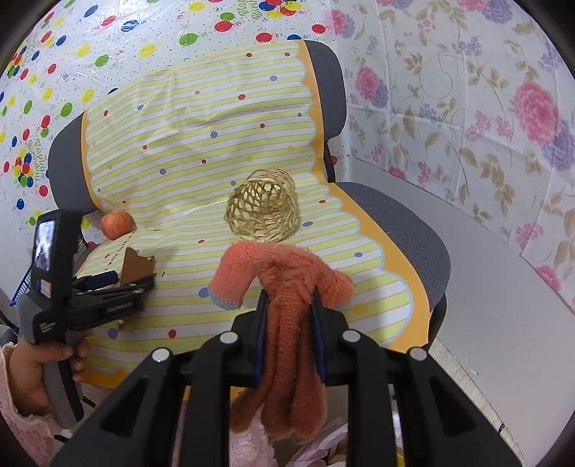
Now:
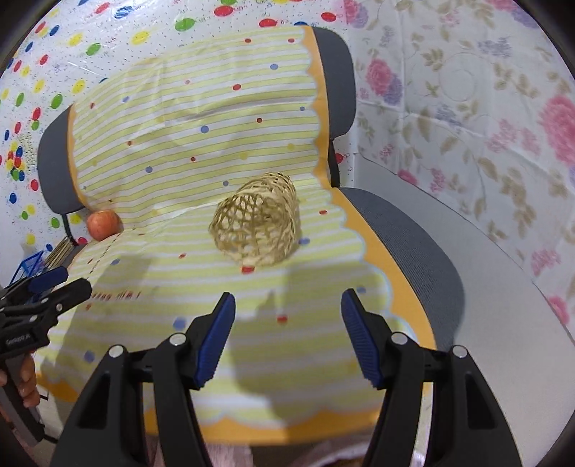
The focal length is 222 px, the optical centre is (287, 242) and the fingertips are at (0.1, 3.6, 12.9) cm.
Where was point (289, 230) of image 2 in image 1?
[293, 213]
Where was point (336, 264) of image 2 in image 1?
[335, 238]
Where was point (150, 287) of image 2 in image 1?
[173, 268]
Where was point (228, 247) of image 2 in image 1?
[242, 232]
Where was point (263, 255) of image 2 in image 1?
[272, 235]
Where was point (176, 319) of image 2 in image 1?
[201, 289]
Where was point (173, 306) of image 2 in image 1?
[196, 280]
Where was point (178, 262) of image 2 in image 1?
[197, 247]
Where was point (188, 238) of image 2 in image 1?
[204, 228]
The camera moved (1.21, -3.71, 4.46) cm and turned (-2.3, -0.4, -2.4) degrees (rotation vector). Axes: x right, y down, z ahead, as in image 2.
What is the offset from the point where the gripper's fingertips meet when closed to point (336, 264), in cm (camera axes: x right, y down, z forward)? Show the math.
Same point in image 1: (335, 238)
Lens distortion: small
With the camera's turn undone = (335, 238) rotated by (2.3, 0.4, 2.4) degrees = (337, 231)
Disparity in y = 231 − 264 = -33 px
Pixels from centre = 231 − 242 = -11 px
Depth = (focal length × move down − pixels from centre × move ahead) ÷ disparity = (222 × (-3.71) − (-11) × 4.46) ÷ (-33) = (-823.62 − (-49.06)) ÷ (-33) = -774.56 ÷ (-33) = 23.5 cm
Right of the camera ≈ 5.4 cm
Down from the camera ≈ 2.4 cm
From the fingertips = (right, down, depth) − fingertips = (5.4, 2.4, 23.5) − (0.1, 3.6, 12.9) = (5.3, -1.2, 10.6) cm
Would the fingertips close on that exact spot? no
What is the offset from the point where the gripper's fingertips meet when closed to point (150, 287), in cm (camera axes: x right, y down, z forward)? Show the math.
Same point in image 1: (173, 268)
Lens distortion: too large to triangulate
Depth by eye ≈ 22.3 cm
Right of the camera ≈ -16.2 cm
Down from the camera ≈ 5.3 cm
From the fingertips = (right, down, depth) − fingertips = (-16.2, 5.3, 22.3) − (0.1, 3.6, 12.9) = (-16.3, 1.7, 9.4) cm
Would the fingertips close on that exact spot? no
